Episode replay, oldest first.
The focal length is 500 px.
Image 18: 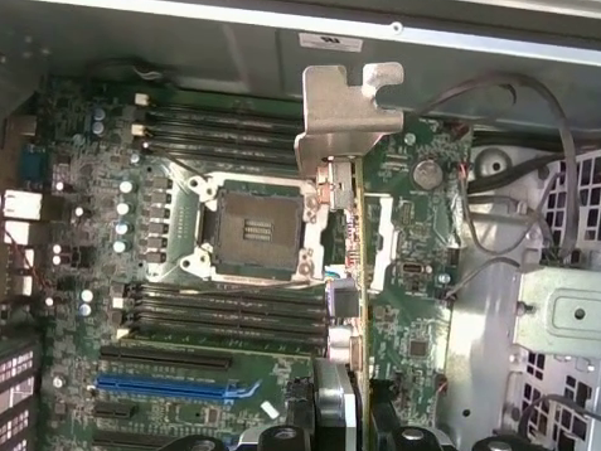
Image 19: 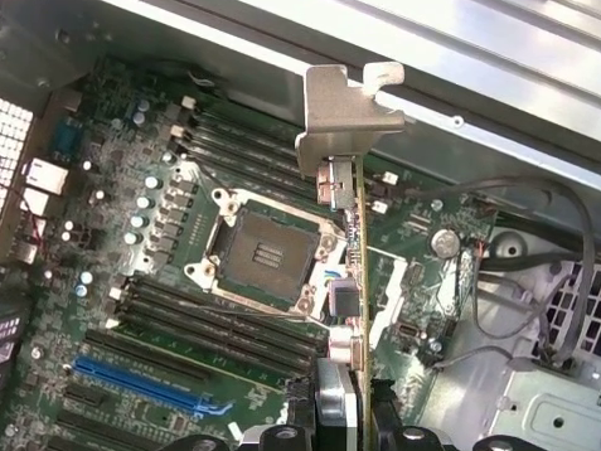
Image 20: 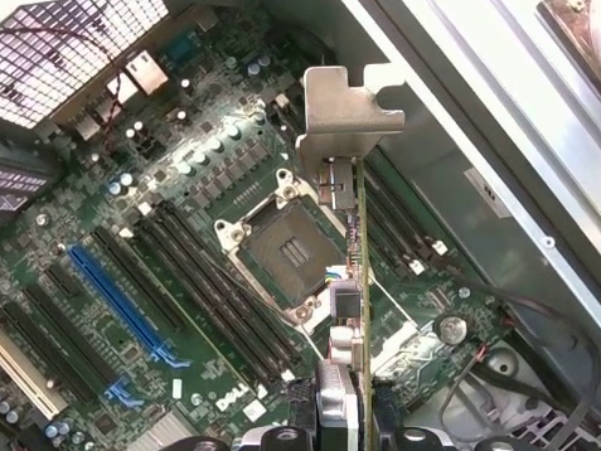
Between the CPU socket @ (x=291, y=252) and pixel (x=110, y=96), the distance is 15.8 cm.
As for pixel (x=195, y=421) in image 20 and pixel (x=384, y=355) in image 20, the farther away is pixel (x=195, y=421) in image 20.
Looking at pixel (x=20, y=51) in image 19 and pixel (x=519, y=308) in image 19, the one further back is pixel (x=519, y=308) in image 19.
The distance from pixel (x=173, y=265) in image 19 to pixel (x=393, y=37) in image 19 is 23.2 cm.
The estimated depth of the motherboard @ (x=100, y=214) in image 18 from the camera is 34.7 cm.
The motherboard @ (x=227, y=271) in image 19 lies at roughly 34.5 cm from the camera.
